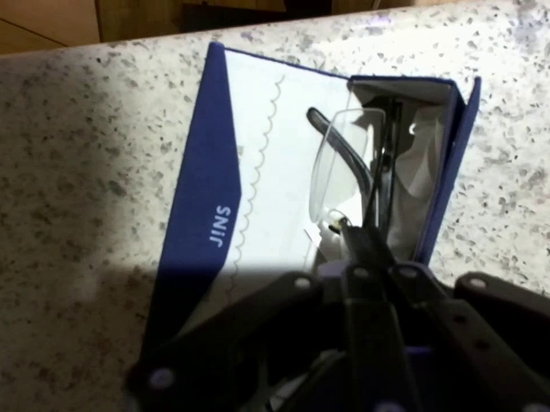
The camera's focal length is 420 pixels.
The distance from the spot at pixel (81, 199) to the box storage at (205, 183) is 7cm.
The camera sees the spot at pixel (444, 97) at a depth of 17cm.
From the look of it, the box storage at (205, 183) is 20cm from the camera.
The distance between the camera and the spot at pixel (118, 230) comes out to 22cm.
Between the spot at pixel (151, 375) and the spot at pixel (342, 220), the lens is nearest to the spot at pixel (151, 375).
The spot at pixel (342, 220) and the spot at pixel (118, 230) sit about 11cm from each other.
